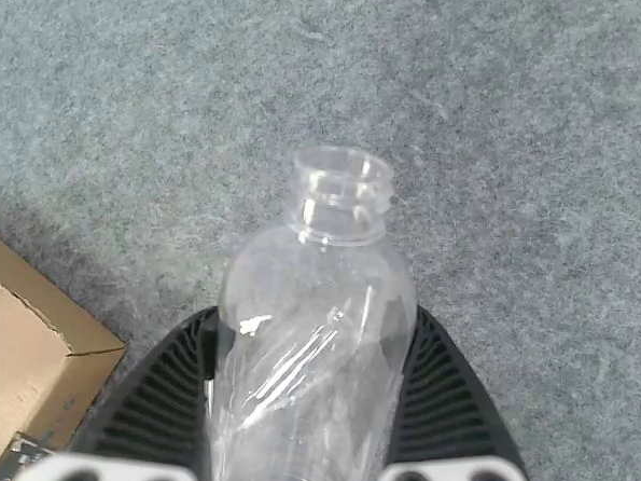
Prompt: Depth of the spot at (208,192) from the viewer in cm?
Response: 32.1cm.

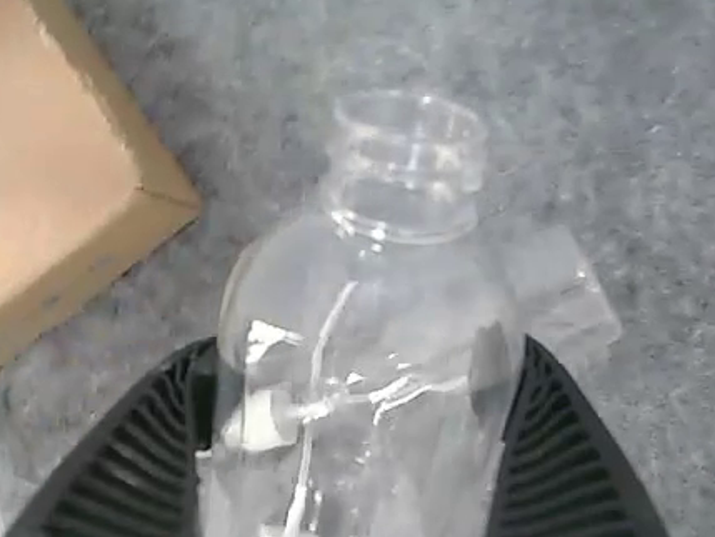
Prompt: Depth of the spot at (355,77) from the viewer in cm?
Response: 29.0cm.

